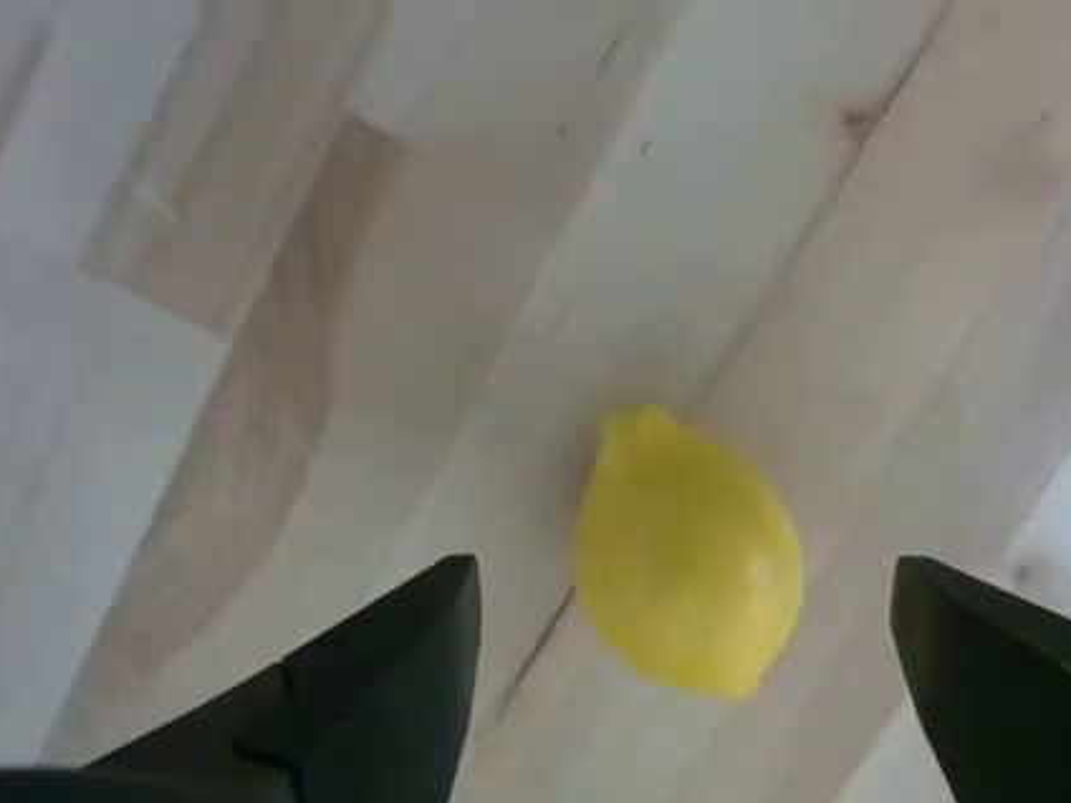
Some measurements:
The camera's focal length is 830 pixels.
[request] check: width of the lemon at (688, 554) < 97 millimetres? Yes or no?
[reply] Yes.
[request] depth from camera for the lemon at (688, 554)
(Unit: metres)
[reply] Roughly 0.15 metres from the viewpoint.
